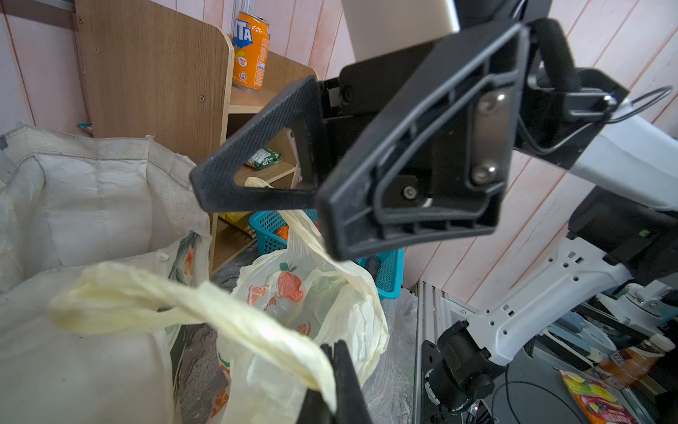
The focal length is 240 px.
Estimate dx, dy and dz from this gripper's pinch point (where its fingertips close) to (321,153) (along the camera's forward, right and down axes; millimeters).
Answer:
(37, -5, -84)

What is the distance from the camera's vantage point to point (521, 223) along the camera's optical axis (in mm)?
595

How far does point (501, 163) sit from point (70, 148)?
43.7 centimetres

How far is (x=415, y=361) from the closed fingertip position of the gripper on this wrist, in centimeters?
48.6

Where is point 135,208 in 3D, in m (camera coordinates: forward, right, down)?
(0.368, -0.304, -0.016)

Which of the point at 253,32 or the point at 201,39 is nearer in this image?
the point at 201,39

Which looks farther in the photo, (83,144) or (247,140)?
(83,144)

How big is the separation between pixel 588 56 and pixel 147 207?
0.855 meters

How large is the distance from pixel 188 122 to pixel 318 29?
0.449 meters

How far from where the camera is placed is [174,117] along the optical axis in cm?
35.6

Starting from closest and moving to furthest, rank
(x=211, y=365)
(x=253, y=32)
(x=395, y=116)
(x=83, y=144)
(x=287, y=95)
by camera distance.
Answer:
(x=395, y=116) → (x=287, y=95) → (x=83, y=144) → (x=211, y=365) → (x=253, y=32)

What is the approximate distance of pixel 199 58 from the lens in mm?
311

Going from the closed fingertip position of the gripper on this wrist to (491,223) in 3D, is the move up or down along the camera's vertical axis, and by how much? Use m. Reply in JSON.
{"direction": "up", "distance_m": 0.049}

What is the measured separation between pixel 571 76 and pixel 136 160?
0.466m

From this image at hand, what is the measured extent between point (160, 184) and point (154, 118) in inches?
4.17

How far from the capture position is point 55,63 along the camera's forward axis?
0.392 metres

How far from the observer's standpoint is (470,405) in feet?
1.339

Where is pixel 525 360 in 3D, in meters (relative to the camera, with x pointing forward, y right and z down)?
(0.587, 0.480, 0.327)

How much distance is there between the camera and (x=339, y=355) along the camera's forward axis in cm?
8.4

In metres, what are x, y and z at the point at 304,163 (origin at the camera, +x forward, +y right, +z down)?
(0.131, -0.015, -0.028)

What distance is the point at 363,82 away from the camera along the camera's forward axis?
111mm

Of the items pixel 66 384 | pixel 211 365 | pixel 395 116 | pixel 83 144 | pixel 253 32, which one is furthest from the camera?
pixel 253 32

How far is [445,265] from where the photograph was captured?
0.699 meters

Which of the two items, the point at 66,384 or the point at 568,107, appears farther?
the point at 66,384

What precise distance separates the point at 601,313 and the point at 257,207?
1105 millimetres

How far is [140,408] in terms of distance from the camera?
0.230 meters

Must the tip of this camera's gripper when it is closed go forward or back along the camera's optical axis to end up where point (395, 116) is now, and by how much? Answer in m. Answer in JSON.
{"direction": "back", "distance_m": 0.033}
